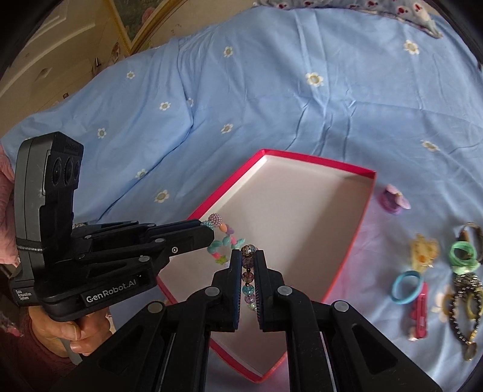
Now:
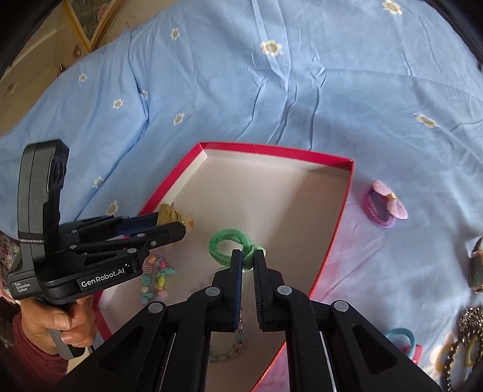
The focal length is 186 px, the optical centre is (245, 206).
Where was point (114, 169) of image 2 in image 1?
[158, 164]
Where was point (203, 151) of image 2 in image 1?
[264, 156]
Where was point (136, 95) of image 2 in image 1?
[183, 101]
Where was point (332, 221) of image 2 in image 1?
[360, 207]
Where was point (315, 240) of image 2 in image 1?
[350, 218]
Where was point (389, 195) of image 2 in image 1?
[397, 193]
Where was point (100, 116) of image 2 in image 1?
[147, 114]
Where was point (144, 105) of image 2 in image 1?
[190, 111]
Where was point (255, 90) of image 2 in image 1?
[299, 113]
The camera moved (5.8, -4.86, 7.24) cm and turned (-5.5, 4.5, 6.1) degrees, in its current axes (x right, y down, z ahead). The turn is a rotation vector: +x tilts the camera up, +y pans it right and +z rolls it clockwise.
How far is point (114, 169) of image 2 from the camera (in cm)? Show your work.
In image 1: (158, 164)
Lens distortion: too large to triangulate
Depth by eye ≈ 52.0 cm
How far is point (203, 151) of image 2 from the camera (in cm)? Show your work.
In image 1: (264, 156)
Lens distortion: small
Without the rotation = (264, 156) rotated by (5.5, -4.5, -6.1) degrees = (243, 136)
Disparity in x = 243 − 203 = 40 px
Pixels from centre = 243 − 245 = -2 px
Depth = (focal length × move right − pixels from centre × move ahead) / disparity = (186 × 5.8 − (-2) × 7.24) / 40 = (1078.8 − (-14.48)) / 40 = 1093.28 / 40 = 27.3 cm
